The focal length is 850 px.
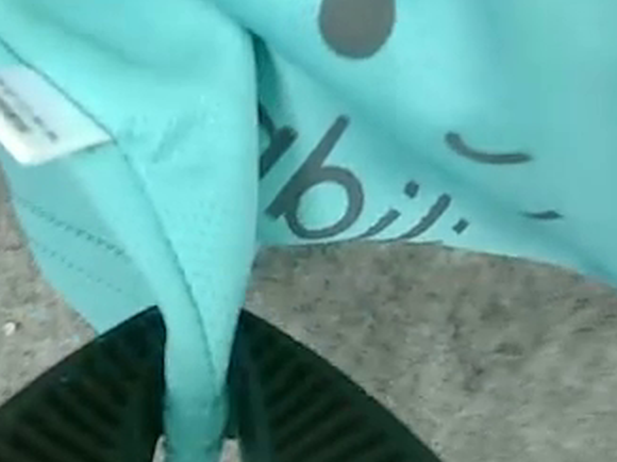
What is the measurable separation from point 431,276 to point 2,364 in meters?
0.10

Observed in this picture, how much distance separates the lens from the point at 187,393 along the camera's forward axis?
12.3 cm

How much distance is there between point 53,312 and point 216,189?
7.5cm

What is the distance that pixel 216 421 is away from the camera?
5.04 inches

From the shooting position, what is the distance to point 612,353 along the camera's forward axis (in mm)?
192

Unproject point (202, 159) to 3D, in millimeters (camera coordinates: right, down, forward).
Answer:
(-15, -10, 119)

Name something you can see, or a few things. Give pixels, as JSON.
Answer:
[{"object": "white label", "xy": [23, 115]}]

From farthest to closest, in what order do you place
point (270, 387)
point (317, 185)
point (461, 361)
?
point (461, 361), point (317, 185), point (270, 387)

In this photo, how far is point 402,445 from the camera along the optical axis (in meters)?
0.10

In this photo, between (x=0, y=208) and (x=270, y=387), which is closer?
(x=270, y=387)

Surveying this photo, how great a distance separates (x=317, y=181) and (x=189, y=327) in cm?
3.4

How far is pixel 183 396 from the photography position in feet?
0.40

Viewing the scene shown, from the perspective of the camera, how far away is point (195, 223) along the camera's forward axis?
12.0cm

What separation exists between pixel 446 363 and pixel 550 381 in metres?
0.02

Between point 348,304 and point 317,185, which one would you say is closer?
point 317,185

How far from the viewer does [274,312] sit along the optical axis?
182 millimetres

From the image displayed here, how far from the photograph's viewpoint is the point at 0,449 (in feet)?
0.31

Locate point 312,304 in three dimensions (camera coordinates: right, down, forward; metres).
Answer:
(0.001, 0.016, 0.181)
